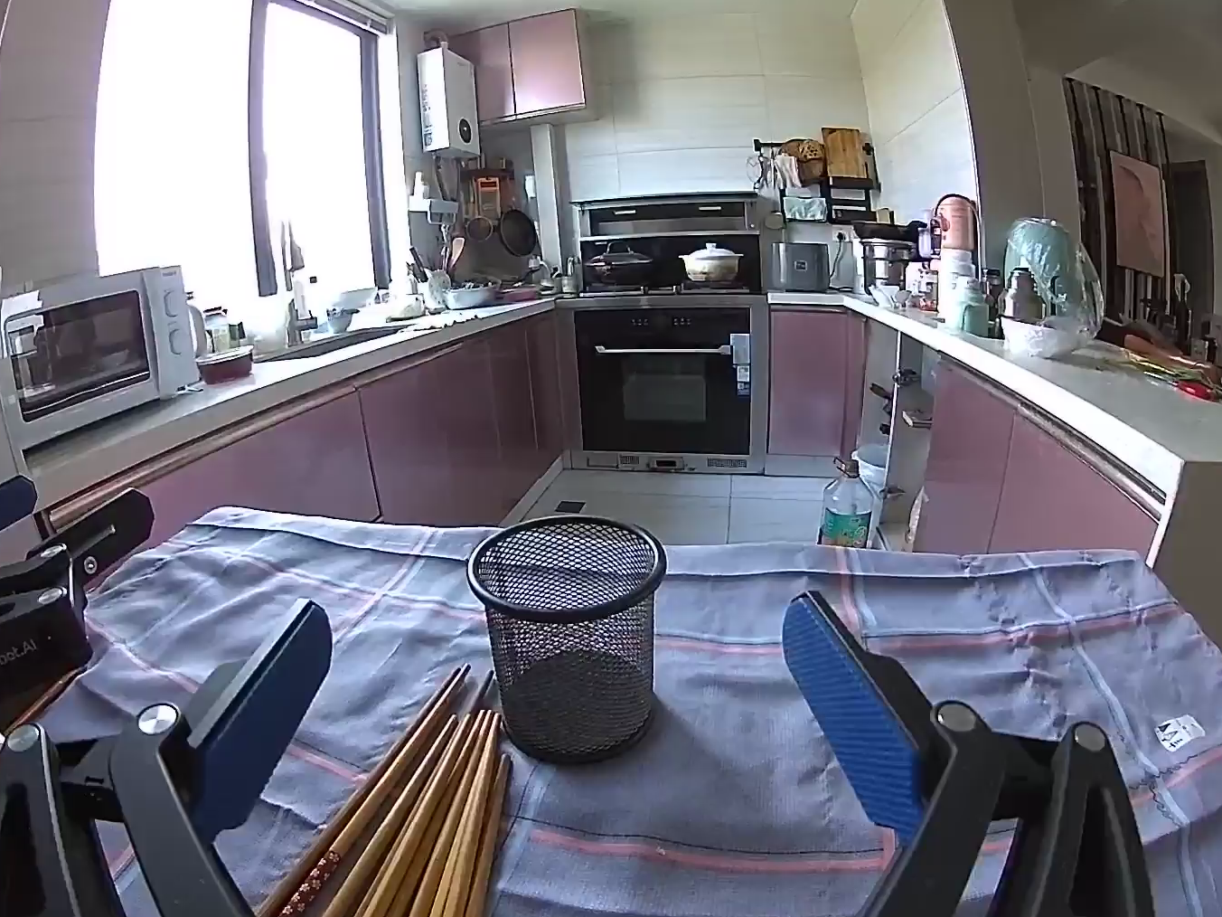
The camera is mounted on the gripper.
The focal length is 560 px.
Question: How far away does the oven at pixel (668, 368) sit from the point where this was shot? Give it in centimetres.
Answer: 234.5 centimetres

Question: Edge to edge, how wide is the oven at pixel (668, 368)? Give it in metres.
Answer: 0.831 metres

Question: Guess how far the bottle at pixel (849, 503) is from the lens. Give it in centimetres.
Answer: 156.8 centimetres

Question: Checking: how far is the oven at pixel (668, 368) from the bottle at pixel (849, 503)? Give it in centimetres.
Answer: 103.1 centimetres

